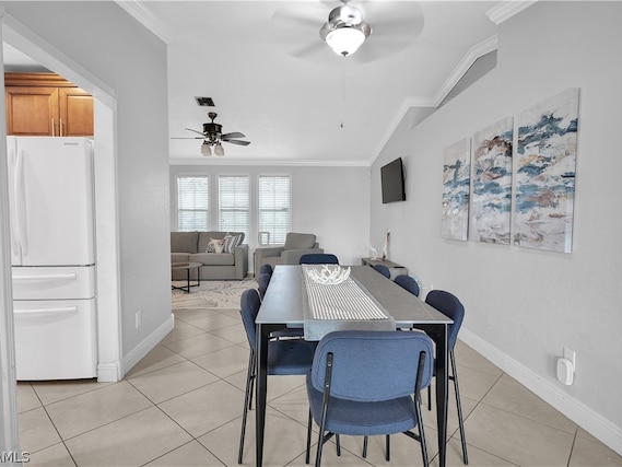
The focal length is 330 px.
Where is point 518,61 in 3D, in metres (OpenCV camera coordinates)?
(1.51, -1.25, 2.43)

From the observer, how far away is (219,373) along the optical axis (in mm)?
2509

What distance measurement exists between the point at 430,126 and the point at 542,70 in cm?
162

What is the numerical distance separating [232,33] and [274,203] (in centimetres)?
467

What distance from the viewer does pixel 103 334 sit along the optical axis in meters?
2.33

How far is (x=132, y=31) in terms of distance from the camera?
100 inches

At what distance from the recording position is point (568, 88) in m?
2.01

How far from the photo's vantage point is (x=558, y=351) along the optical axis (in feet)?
6.93

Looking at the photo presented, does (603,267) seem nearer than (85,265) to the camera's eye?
Yes

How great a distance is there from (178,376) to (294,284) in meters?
1.18

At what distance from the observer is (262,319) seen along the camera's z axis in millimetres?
1420

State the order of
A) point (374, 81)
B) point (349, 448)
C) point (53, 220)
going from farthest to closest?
1. point (374, 81)
2. point (53, 220)
3. point (349, 448)

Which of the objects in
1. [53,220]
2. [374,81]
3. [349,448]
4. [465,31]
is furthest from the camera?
[374,81]

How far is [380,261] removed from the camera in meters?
5.19

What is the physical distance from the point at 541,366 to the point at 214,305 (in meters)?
3.60

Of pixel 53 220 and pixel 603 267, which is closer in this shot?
pixel 603 267

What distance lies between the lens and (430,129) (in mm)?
3826

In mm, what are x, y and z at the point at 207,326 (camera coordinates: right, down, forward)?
(-1140, 1017, 3559)

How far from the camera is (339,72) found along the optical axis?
145 inches

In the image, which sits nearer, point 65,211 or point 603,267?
point 603,267

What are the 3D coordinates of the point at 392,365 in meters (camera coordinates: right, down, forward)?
(0.29, 0.47, 1.17)

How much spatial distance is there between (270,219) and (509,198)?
5.50 meters

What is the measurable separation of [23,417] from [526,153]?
3603mm
